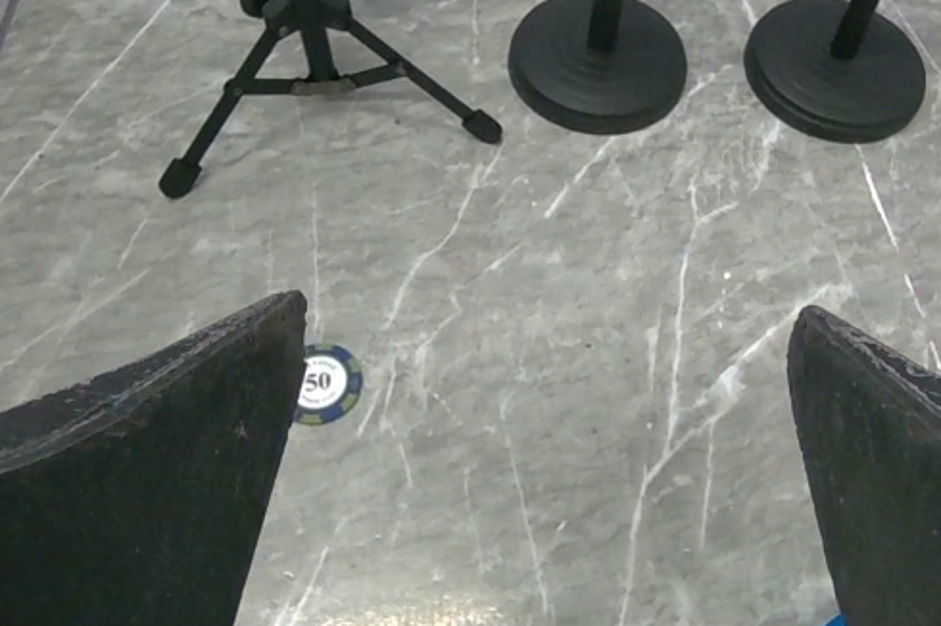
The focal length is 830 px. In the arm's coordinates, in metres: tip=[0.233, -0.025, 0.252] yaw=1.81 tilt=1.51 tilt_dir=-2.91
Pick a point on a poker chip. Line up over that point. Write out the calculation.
Poker chip: pixel (329, 386)
Spot straight below the gripper: (510, 596)
Offset right in the image ≈ -0.091 m
Offset up in the image ≈ 0.088 m
Image right, in the arm's axes = (cos(yaw), sin(yaw)) = (cos(1.81), sin(1.81)) = (-0.237, 0.972)
Image up, in the arm's axes = (-sin(yaw), cos(yaw)) = (-0.972, -0.237)
Move = offset right × image right + offset up × image up = -0.091 × (-0.237, 0.972) + 0.088 × (-0.972, -0.237) = (-0.064, -0.109) m
Goal = tip + move = (0.233, -0.025) + (-0.064, -0.109) = (0.169, -0.134) m
Length of the move = √((-0.064)² + (-0.109)²) = 0.126 m
Lined up before the move (within 0.02 m)? 0.126 ≥ 0.02, so no
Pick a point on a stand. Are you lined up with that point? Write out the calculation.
Stand: pixel (296, 2)
Spot straight below the gripper: (510, 596)
Offset right in the image ≈ -0.125 m
Offset up in the image ≈ 0.255 m
Image right, in the arm's axes = (cos(yaw), sin(yaw)) = (cos(1.81), sin(1.81)) = (-0.237, 0.972)
Image up, in the arm's axes = (-sin(yaw), cos(yaw)) = (-0.972, -0.237)
Move = offset right × image right + offset up × image up = -0.125 × (-0.237, 0.972) + 0.255 × (-0.972, -0.237) = (-0.218, -0.182) m
Goal = tip + move = (0.233, -0.025) + (-0.218, -0.182) = (0.015, -0.207) m
Length of the move = √((-0.218)² + (-0.182)²) = 0.284 m
Lined up (within 0.02 m)? 0.284 ≥ 0.02, so no
